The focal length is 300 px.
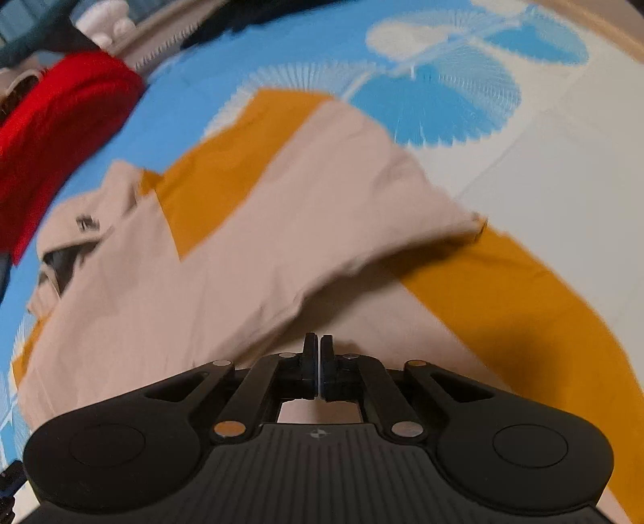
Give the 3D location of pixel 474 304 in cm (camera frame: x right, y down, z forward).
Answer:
(10.2, 2.1, 18.1)

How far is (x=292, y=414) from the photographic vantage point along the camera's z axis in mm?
167

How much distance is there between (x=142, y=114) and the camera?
19.94 inches

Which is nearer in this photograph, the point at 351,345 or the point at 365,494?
the point at 365,494

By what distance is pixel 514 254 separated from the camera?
18.7 cm

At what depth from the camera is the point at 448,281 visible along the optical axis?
0.19 metres

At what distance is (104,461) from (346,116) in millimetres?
266

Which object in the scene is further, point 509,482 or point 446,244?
point 446,244

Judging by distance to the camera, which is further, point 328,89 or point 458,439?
point 328,89

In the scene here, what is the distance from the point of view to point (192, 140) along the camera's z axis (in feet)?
1.24

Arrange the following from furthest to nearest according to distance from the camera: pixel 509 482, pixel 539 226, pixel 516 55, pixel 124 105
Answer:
pixel 124 105, pixel 516 55, pixel 539 226, pixel 509 482

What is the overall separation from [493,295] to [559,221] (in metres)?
0.10

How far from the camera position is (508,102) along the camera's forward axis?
244mm

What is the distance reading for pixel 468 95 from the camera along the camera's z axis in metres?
0.26

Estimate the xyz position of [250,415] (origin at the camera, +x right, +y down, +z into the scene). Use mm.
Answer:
(-16, 33, 62)

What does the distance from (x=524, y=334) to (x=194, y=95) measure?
58.8 centimetres

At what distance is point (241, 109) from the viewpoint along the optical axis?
0.37 metres

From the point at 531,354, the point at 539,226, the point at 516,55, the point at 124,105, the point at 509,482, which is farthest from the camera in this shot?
the point at 124,105

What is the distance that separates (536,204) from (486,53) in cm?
26.9

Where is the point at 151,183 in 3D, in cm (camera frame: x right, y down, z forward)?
(-20.7, -10.9, 31.7)

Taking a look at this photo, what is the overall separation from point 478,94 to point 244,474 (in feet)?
1.22

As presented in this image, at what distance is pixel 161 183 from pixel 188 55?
0.57m

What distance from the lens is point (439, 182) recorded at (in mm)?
232
